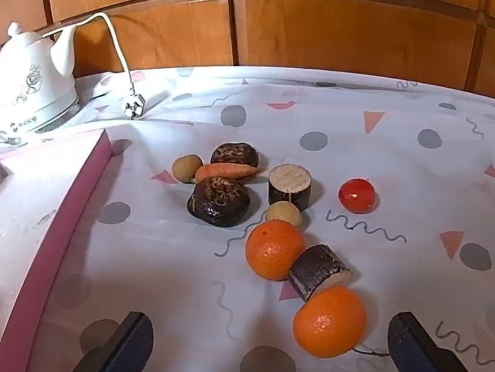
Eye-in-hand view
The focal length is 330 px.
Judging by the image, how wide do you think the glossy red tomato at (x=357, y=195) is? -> approx. 3.1 cm
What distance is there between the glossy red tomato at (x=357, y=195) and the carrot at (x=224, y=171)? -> approx. 11.2 cm
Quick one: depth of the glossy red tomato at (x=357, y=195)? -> approx. 25.5 cm
